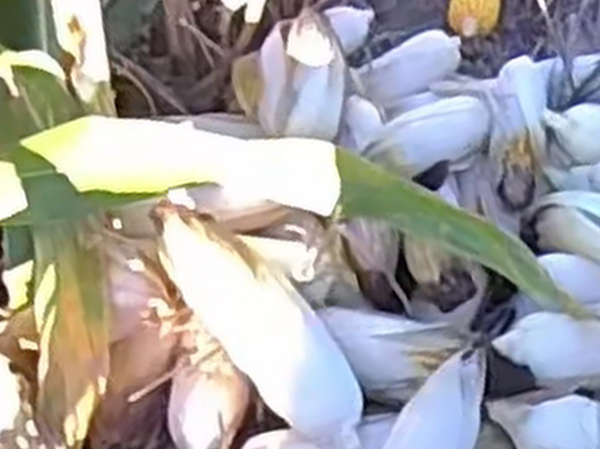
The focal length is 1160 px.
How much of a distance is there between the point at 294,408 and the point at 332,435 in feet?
0.11

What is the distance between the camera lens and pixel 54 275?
0.94 m

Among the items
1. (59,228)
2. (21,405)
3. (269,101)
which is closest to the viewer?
(21,405)

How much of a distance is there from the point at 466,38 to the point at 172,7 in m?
0.32

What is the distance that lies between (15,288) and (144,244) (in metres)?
0.10

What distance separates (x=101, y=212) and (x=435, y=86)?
0.37 meters

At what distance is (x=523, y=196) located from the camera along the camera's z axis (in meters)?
1.03

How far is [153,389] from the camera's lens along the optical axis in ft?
3.23

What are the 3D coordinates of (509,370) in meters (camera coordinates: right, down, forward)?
(0.160, 0.112, 0.886)

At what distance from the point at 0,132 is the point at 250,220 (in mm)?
215

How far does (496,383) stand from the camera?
0.89 m

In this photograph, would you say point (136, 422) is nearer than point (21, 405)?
No

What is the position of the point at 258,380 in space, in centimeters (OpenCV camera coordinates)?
(-3.0, 11.7, 89.8)

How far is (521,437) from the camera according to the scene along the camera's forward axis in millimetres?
887

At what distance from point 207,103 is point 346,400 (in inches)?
18.04

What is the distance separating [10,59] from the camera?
99.0 centimetres

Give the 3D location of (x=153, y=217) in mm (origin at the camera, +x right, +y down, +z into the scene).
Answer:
(-116, -6, 956)

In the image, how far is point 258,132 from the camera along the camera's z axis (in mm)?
1087

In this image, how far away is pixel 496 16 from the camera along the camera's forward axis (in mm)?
1270

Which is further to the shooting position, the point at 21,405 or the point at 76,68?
the point at 76,68

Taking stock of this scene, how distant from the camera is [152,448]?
0.96m

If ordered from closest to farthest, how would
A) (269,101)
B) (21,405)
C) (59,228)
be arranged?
(21,405) → (59,228) → (269,101)
